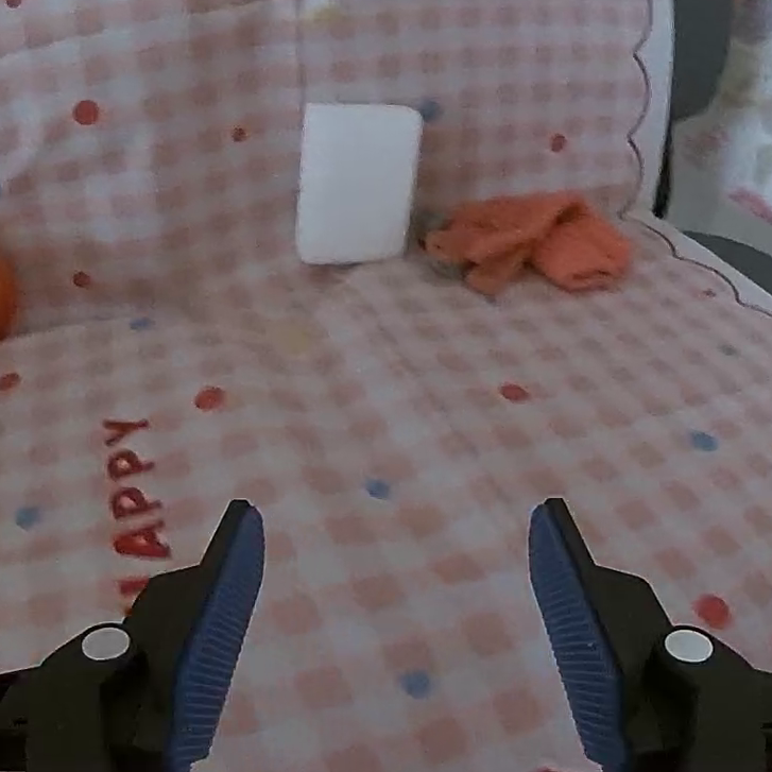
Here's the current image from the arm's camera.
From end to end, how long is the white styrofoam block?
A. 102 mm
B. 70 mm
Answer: A
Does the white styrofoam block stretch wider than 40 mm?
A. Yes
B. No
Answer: A
